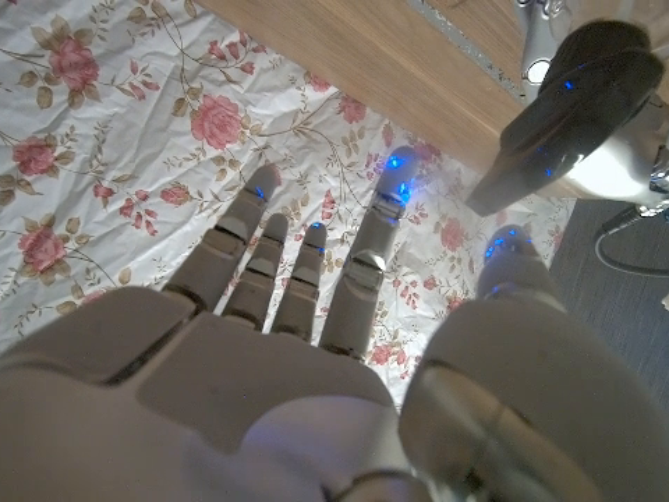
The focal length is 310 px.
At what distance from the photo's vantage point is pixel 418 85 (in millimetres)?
520

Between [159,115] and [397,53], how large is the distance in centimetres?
36.0

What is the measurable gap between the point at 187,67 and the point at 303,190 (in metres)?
0.25

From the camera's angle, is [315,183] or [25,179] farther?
[315,183]

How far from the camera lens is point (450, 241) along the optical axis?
77.2 centimetres

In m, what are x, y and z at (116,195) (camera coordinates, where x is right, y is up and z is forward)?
(-0.325, 0.075, 0.450)

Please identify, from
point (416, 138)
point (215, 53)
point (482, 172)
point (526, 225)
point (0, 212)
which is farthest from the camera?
point (526, 225)

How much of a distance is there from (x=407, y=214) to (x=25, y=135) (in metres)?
0.65

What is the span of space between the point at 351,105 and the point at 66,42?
1.465 feet

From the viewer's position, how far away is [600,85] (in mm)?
121

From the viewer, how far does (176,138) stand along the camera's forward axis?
18.90 inches

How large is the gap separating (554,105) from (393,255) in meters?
0.57

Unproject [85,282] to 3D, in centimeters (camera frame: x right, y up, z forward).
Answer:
(-37.0, -4.3, 44.3)

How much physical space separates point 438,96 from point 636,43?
0.45m

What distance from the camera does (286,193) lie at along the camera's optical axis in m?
0.58

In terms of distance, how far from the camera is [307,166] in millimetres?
589

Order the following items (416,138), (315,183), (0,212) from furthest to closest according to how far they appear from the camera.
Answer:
1. (416,138)
2. (315,183)
3. (0,212)

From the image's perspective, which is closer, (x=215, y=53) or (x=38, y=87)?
(x=38, y=87)

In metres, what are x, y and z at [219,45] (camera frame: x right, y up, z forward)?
(-0.183, 0.299, 0.493)

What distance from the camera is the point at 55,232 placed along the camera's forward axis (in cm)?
42.2

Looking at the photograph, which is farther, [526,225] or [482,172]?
[526,225]

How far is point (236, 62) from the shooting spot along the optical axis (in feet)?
1.67

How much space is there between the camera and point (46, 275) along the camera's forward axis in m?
0.42
